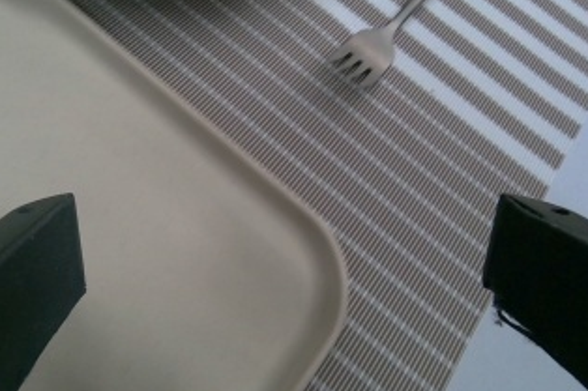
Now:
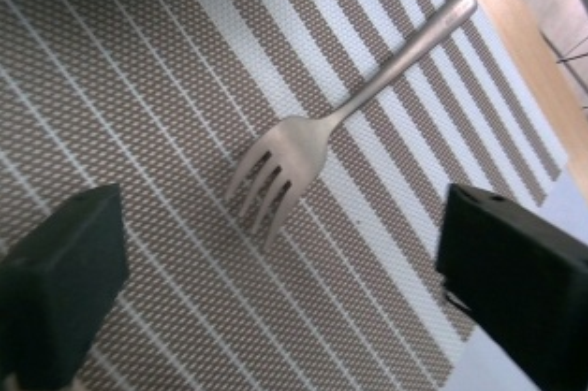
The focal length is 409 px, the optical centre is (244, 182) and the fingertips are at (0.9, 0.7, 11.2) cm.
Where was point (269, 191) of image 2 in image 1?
[354, 76]
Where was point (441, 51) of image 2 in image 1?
out of view
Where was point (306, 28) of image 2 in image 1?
out of view
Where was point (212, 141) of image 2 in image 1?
[313, 54]
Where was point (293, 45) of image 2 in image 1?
out of view
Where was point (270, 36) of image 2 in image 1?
out of view
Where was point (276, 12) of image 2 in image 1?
out of view
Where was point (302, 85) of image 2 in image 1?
[365, 10]
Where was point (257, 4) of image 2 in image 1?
out of view
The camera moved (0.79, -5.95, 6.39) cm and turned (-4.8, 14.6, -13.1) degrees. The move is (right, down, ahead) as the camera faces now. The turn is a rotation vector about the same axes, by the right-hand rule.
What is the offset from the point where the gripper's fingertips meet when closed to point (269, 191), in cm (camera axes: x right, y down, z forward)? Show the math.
Same point in image 1: (354, 76)
Lens distortion: small
Without the rotation = (354, 76) rotated by (4.8, -14.6, 13.1) degrees = (274, 60)
Parallax in y = 60 − 191 = -131 px
Pixels from centre = 60 − 182 = -122 px
Depth = (focal length × move down − pixels from centre × move ahead) ÷ parallax = (409 × (-5.95) − (-122) × 6.39) ÷ (-131) = (-2433.55 − (-779.58)) ÷ (-131) = -1653.97 ÷ (-131) = 12.6 cm
Right of the camera = (x − centre x) × depth ÷ focal length = (269 − 244) × 12.6 ÷ 409 = 0.8 cm
Down from the camera = (y − centre y) × depth ÷ focal length = (191 − 182) × 12.6 ÷ 409 = 0.3 cm
From the fingertips = (right, down, depth) − fingertips = (0.8, 0.3, 12.6) − (0.9, 0.7, 11.2) = (-0.1, -0.4, 1.4) cm
If I closed now, would that point be between the fingertips? maybe
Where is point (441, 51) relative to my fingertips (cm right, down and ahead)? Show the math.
Same point in image 1: out of view, so can't triangulate
Depth by eye ≈ 18.6 cm
Right of the camera = (x − centre x) × depth ÷ focal length = (441 − 244) × 18.6 ÷ 409 = 9.0 cm
Down from the camera = (y − centre y) × depth ÷ focal length = (51 − 182) × 18.6 ÷ 409 = -6.0 cm
From the fingertips = (right, down, depth) − fingertips = (9.0, -6.0, 18.6) − (0.9, 0.7, 11.2) = (8.1, -6.7, 7.4) cm
If I closed now, would that point be between the fingertips? no
